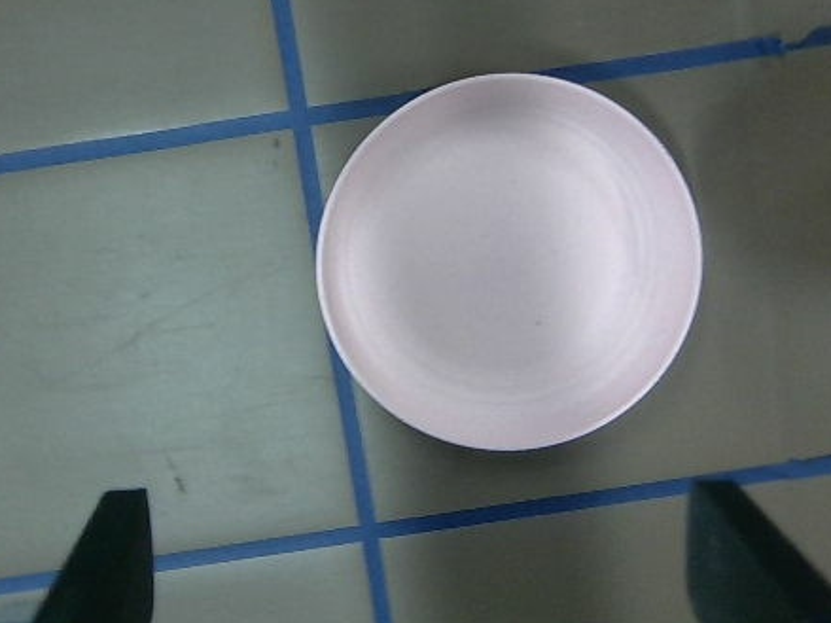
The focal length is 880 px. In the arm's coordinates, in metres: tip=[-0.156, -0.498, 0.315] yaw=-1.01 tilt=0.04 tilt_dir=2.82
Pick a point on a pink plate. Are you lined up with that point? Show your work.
Pink plate: at (510, 245)
Where the gripper would land: (383, 222)
Error right in the picture: about 0.069 m
Error up in the picture: about -0.014 m
Picture right, in the arm's axes = (cos(yaw), sin(yaw)) = (cos(-1.01), sin(-1.01)) = (0.532, -0.847)
Picture up, in the arm's axes = (-sin(yaw), cos(yaw)) = (0.847, 0.532)
Move = error right * picture right + error up * picture up = 0.069 * (0.532, -0.847) + (-0.014) * (0.847, 0.532) = (0.025, -0.066) m
Goal = tip + move = (-0.156, -0.498) + (0.025, -0.066) = (-0.131, -0.564) m
Length of the move = sqrt(0.025^2 + (-0.066)^2) = 0.071 m
Lined up (within 0.02 m)? 0.071 >= 0.02, so no
